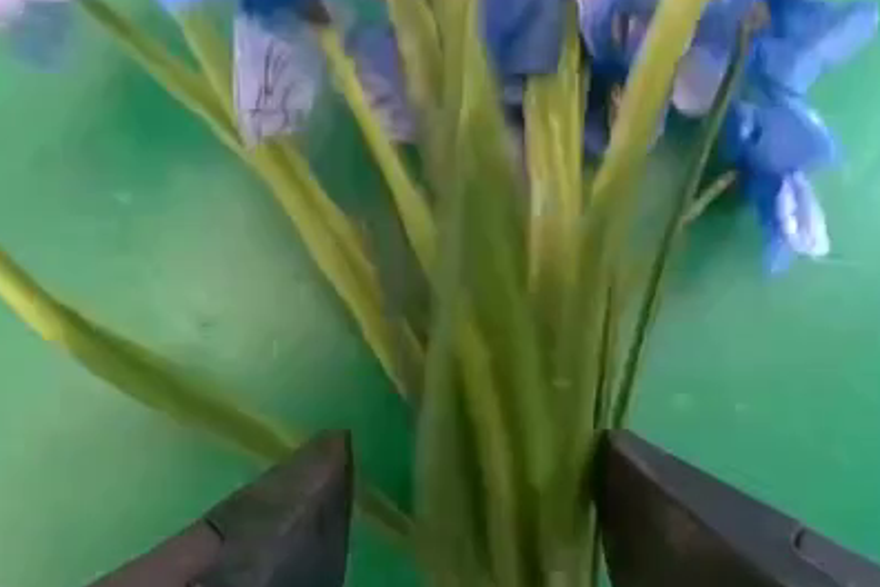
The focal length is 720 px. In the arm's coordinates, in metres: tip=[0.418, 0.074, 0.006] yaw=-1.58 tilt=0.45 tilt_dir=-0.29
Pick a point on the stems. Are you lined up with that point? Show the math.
Stems: pixel (481, 576)
Spot straight below the gripper: (453, 463)
Offset right in the image: about 0.003 m
Offset up in the image: about -0.017 m
Image right, in the arm's axes = (cos(yaw), sin(yaw)) = (cos(-1.58), sin(-1.58)) = (-0.009, -1.000)
Image up, in the arm's axes = (-sin(yaw), cos(yaw)) = (1.000, -0.009)
Move = offset right * image right + offset up * image up = 0.003 * (-0.009, -1.000) + (-0.017) * (1.000, -0.009) = (-0.017, -0.003) m
Target = tip + move = (0.418, 0.074) + (-0.017, -0.003) = (0.401, 0.071) m
Distance to move = sqrt((-0.017)^2 + (-0.003)^2) = 0.017 m
Lined up (within 0.02 m)? 0.017 < 0.02, so yes
